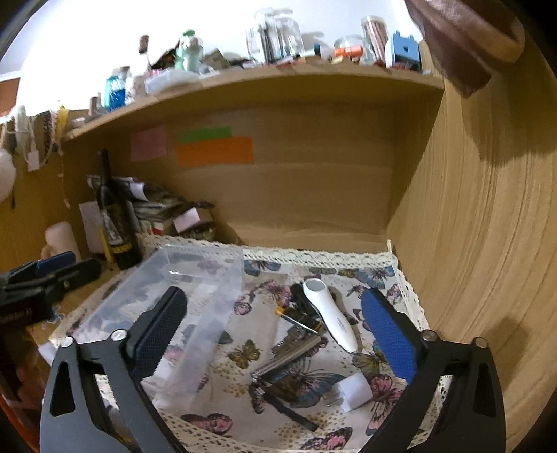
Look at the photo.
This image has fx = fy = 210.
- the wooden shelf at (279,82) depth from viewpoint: 0.23 meters
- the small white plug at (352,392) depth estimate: 0.16 meters
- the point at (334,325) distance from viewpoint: 0.26 meters
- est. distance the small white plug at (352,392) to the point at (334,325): 0.11 meters
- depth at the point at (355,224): 0.47 meters
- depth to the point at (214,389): 0.19 meters
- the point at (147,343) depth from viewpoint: 0.06 meters
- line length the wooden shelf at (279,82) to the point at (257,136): 0.21 meters
